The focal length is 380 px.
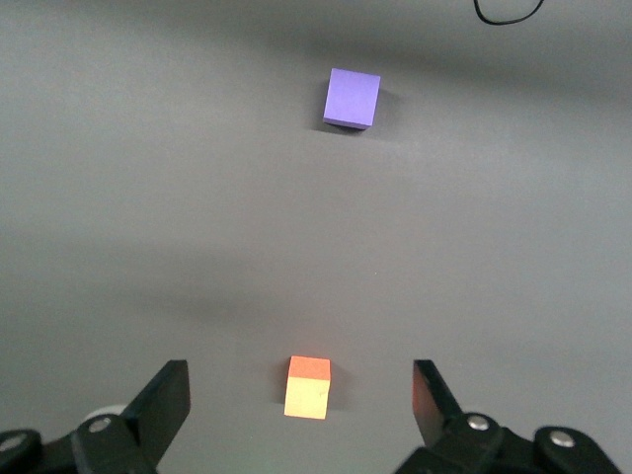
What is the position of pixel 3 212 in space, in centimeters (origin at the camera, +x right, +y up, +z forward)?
(-46.7, 3.8, 56.0)

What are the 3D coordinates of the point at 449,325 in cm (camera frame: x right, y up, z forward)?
(20.1, -13.3, 58.4)

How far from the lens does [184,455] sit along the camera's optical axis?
24.93 inches

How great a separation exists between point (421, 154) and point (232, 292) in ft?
1.123

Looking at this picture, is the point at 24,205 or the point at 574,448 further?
the point at 24,205

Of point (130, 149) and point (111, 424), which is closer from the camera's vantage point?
point (111, 424)

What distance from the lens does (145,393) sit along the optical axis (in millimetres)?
124

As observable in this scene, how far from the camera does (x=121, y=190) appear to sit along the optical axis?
0.552 meters

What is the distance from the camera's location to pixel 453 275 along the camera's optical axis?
56.9 centimetres

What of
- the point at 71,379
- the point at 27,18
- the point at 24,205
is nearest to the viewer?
the point at 27,18

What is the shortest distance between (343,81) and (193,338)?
0.433 m

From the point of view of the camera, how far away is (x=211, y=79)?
52.2 cm

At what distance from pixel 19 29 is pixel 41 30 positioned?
30 mm

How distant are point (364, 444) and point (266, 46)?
0.626 meters

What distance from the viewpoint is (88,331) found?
593 millimetres

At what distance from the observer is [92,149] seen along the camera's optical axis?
0.541 m

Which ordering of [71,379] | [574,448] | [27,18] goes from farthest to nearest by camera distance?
[71,379], [27,18], [574,448]

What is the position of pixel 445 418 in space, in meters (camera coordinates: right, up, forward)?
(0.038, -0.053, 0.112)

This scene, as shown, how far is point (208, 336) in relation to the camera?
0.592 metres

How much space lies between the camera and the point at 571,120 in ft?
1.728

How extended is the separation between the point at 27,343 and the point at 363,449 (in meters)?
0.567

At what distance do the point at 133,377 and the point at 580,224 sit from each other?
2.370 feet
